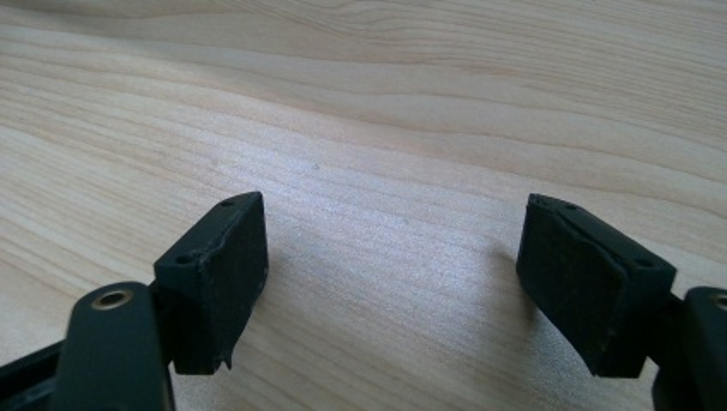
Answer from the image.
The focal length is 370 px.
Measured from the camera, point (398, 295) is 10.0 centimeters away.
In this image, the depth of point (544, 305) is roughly 8.2 centimeters.
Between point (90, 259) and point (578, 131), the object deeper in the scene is point (578, 131).
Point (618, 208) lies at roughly 11.3 centimeters from the camera.
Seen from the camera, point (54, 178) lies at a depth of 11.8 centimeters.
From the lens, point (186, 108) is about 13.1 centimeters away.
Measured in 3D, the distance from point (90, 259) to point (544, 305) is 12.0 centimeters.
